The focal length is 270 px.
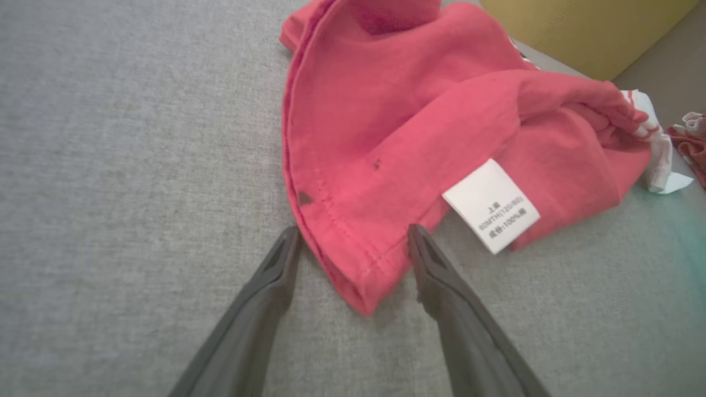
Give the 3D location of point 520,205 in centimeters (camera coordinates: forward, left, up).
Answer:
(10.6, -6.7, 0.2)

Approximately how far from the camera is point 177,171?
0.096 m

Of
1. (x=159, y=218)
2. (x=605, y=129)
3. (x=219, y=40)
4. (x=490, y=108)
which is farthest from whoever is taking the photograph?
(x=605, y=129)

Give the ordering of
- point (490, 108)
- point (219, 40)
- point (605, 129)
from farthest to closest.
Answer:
point (605, 129), point (219, 40), point (490, 108)

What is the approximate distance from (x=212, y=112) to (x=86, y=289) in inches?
3.02

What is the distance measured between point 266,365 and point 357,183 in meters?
0.072

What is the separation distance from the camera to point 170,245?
0.086 metres

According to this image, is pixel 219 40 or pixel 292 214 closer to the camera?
pixel 292 214

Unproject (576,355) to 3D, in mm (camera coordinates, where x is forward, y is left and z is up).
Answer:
(126, -109, -71)

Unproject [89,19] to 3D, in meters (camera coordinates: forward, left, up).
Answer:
(0.116, 0.122, 0.089)

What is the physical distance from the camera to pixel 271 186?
0.106m

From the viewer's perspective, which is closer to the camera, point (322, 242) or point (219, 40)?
point (322, 242)

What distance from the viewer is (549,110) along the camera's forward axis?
12.4cm

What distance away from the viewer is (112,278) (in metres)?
0.077

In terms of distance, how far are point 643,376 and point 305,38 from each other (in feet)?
0.805

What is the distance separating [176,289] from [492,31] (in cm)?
19.4

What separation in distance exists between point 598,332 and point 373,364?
0.132 meters

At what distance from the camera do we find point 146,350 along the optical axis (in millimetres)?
73

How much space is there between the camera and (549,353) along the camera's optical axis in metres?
0.121

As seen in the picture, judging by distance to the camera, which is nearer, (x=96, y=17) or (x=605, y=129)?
(x=96, y=17)

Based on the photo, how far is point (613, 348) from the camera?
0.137 metres

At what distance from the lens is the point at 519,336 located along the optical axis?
4.64 inches
